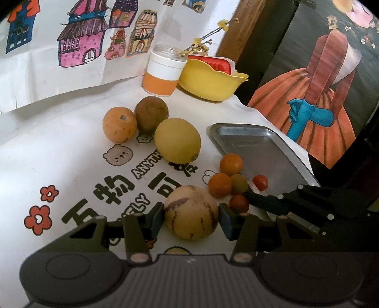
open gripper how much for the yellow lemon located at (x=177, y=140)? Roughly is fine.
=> ~0.06 meters.
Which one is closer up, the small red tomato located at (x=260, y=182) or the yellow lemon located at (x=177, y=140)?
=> The yellow lemon.
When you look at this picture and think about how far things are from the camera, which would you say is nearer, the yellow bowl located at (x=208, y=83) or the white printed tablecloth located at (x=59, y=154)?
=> The white printed tablecloth.
